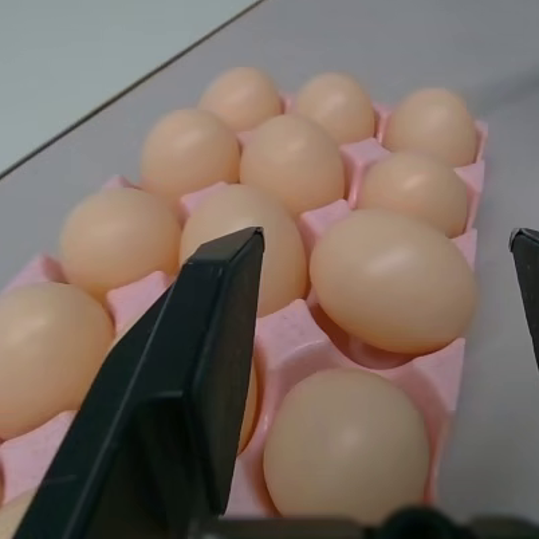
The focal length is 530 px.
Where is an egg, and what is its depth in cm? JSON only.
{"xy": [345, 445], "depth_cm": 10.6}
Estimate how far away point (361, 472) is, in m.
0.10
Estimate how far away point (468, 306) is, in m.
0.14
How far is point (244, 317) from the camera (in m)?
0.09
